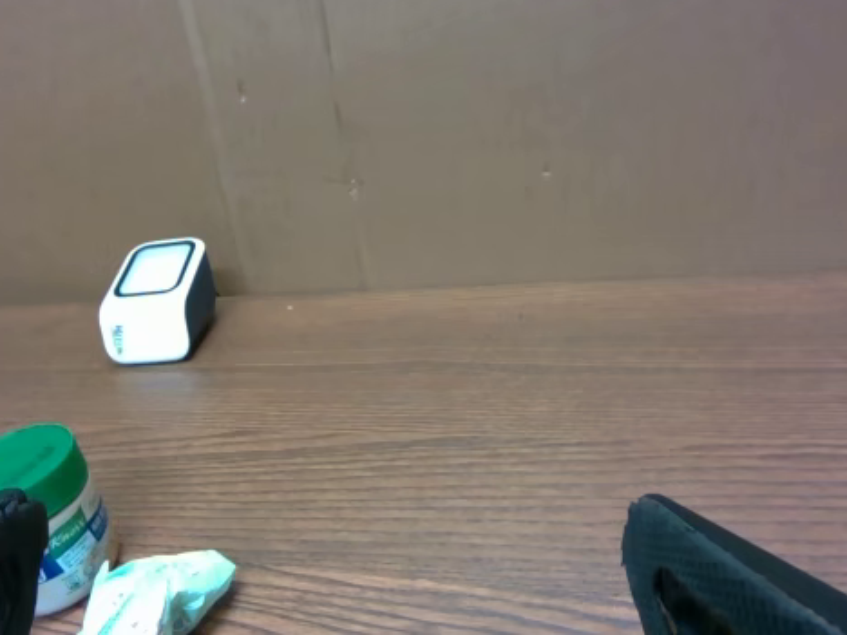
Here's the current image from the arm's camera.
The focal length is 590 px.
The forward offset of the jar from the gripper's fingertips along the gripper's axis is 17.6 cm.
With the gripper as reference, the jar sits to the left.
